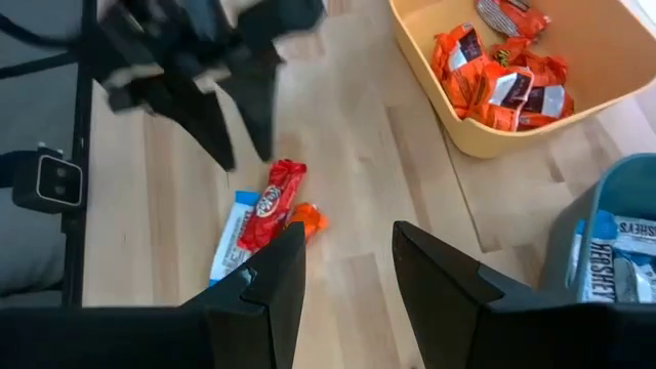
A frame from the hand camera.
Prompt: From the fingertips, how far forward (along the gripper axis) is the orange packet near (506, 82) (centimetres)? Answer in a sentence.
Response: The fingertips would draw even with the orange packet near (506, 82) after a forward move of 18.1 cm.

Prompt: Teleop check — nudging the hand 32 cm forward, would it still be short of the orange bin near (596, 34)? (yes/no)
Response: no

Prompt: What's the distance to the red-wrapped candy near (264, 224) from the camera position (centimetres)? Answer in a sentence.
Response: Seen from the camera, the red-wrapped candy near (264, 224) lies at a depth of 28.6 cm.

Prompt: In the wrist camera, up or down from the end effector centerline, how far is the orange bin near (596, 34) (centimetres)? Answer in a sentence.
Response: The end-effector-frame vertical offset from the gripper line to the orange bin near (596, 34) comes out to 7.4 cm up.

Prompt: Measure how far the orange packet near (506, 82) sits above or below the gripper's centerline in the wrist view. Use centimetres. Answer in a sentence.
Response: According to the wrist camera, the orange packet near (506, 82) sits relative to the claw's center line at 3.8 cm up.

